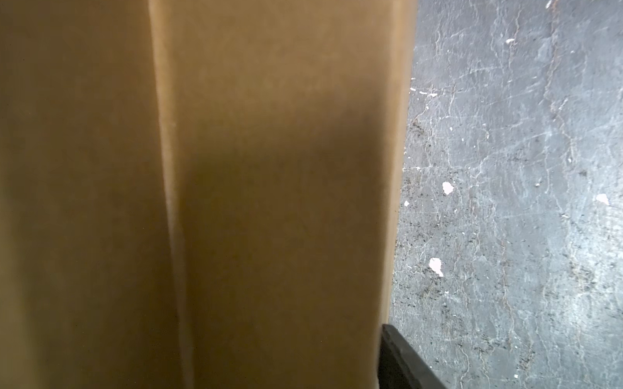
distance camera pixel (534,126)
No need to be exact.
approximately 16 cm

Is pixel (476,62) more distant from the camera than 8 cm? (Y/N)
Y

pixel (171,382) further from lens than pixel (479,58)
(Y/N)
N

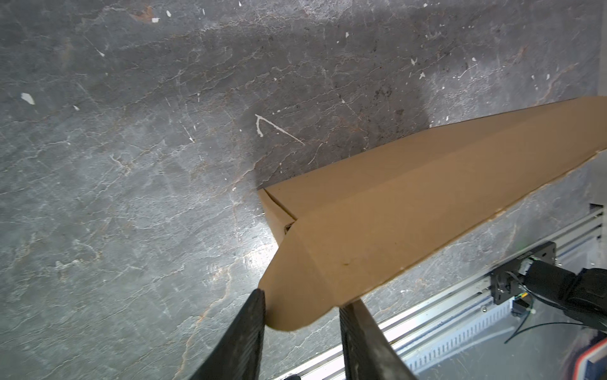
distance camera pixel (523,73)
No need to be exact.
approximately 39 cm

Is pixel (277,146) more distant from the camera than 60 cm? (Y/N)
N

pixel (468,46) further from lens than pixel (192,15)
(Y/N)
Y

